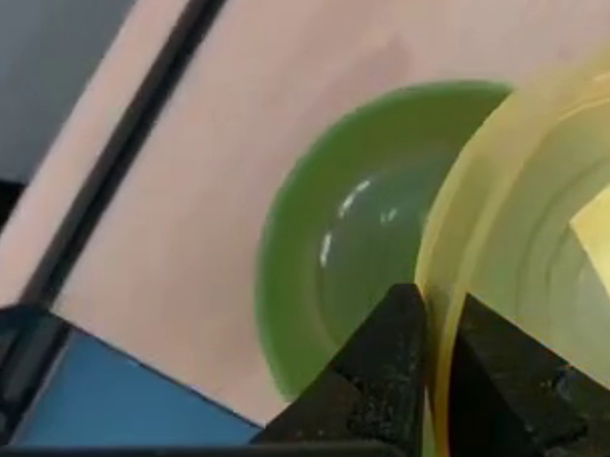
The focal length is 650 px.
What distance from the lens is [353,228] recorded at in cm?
20.1

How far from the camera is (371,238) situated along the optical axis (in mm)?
200

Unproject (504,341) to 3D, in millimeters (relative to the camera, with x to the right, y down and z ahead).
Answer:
(25, 14, 81)

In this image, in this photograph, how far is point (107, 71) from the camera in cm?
28.4

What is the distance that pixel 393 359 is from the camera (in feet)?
0.252

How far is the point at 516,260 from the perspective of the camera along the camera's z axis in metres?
0.130

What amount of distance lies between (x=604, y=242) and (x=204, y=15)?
0.621 feet

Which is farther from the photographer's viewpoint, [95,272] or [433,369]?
[95,272]

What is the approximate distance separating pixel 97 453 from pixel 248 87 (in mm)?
222

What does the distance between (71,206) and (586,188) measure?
8.30 inches

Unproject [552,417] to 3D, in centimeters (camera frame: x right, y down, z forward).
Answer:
(2.4, 1.8, 6.2)

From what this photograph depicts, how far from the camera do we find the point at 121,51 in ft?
0.929

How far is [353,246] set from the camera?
20.1 cm

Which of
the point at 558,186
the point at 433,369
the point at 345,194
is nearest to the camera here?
the point at 433,369

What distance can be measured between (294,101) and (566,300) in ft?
0.464

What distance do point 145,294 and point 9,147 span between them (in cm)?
99.5

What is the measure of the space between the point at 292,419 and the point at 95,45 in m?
1.166

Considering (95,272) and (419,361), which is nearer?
(419,361)

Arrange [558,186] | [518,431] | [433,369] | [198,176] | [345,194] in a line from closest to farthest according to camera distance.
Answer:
[518,431], [433,369], [558,186], [345,194], [198,176]

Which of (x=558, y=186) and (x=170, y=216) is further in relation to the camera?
(x=170, y=216)

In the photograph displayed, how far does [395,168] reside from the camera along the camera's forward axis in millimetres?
202

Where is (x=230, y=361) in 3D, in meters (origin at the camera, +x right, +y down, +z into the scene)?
(-0.027, 0.050, 0.251)

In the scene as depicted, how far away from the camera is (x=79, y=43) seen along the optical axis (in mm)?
1128
